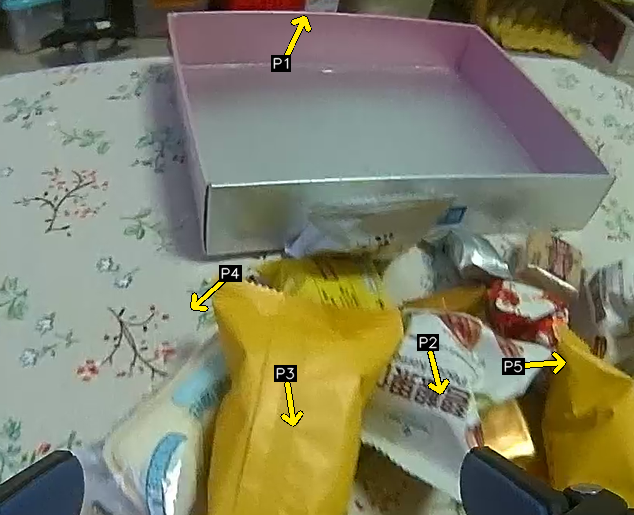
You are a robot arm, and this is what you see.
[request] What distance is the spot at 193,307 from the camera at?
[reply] 27.2 centimeters
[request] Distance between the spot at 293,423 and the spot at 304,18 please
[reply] 31.8 centimeters
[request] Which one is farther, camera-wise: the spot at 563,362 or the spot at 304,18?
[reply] the spot at 304,18
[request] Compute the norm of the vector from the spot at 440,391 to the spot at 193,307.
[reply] 12.6 centimeters
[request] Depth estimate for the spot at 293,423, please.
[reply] 18.7 centimeters
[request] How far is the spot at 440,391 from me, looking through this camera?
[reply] 20.4 centimeters
